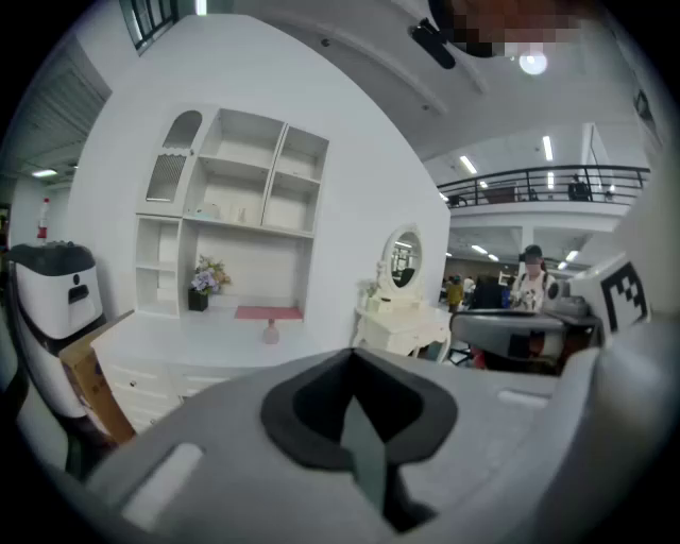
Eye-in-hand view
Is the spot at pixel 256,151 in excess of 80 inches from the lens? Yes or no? no
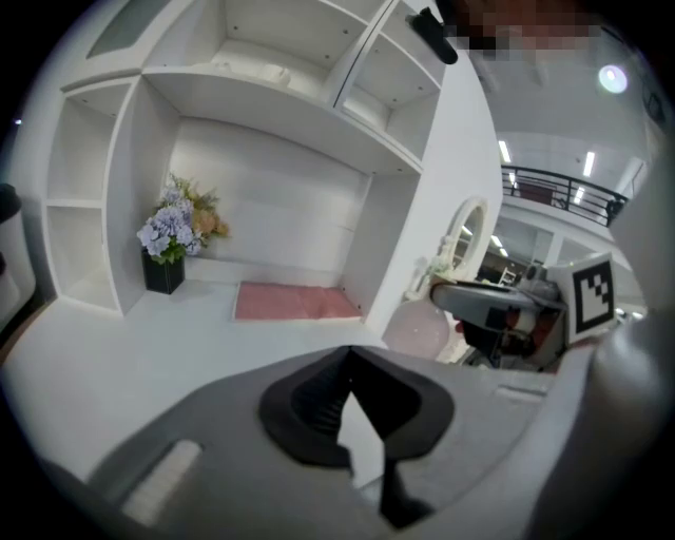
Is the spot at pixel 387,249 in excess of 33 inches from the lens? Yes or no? no
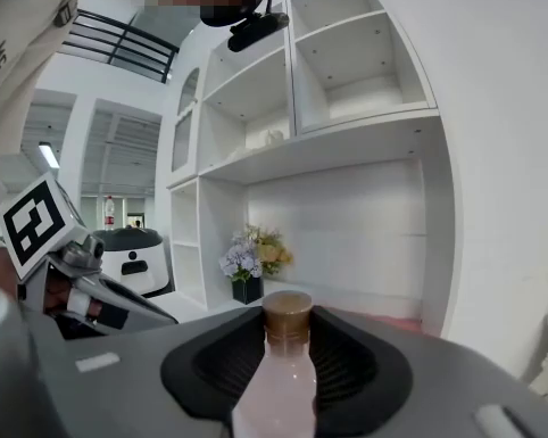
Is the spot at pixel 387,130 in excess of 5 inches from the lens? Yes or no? yes
